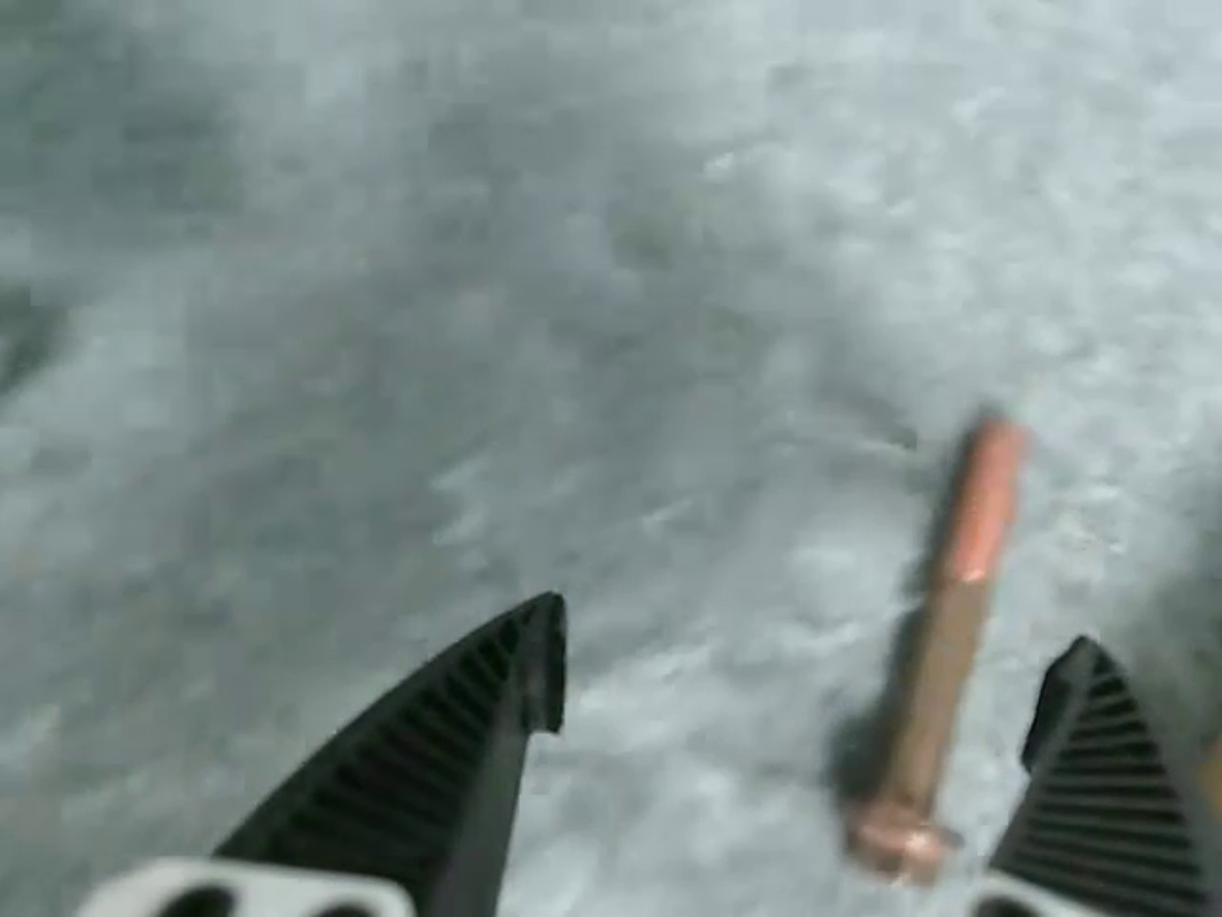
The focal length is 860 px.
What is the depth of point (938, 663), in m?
0.149
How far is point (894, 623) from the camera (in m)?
0.151
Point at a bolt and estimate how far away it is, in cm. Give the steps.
Location: (940, 660)
Opposite edges: (886, 876), (1023, 446)
Size in the image = sqrt((1023 - 886)^2 + (876 - 446)^2) = 451 px
True size ≈ 7.7 cm
Depth = focal length * true size / size in the image = 860 * 7.7 / 451 = 14.7 cm
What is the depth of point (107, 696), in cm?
13.7
